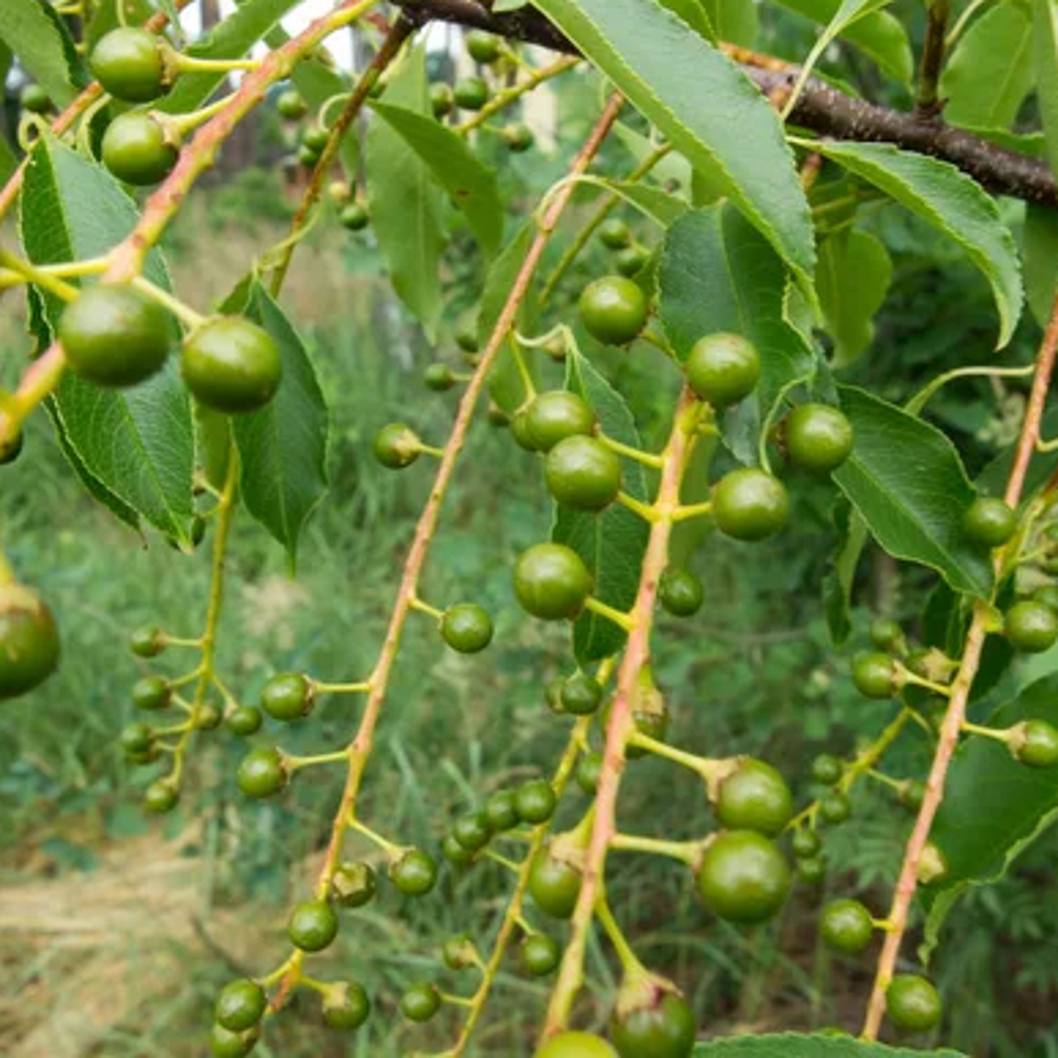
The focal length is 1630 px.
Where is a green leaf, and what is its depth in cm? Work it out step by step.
Position in the image: (83, 408)
Endpoints: (50, 140), (173, 539)
Size in the image = √((173 − 50)² + (539 − 140)²) = 418 px
Physical size ≈ 3.9 cm
Depth = focal length × physical size / size in the image = 1630 × 3.9 / 418 = 15.2 cm
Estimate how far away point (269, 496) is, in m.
0.189
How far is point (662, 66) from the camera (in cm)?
13.9
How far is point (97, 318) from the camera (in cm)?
10.3
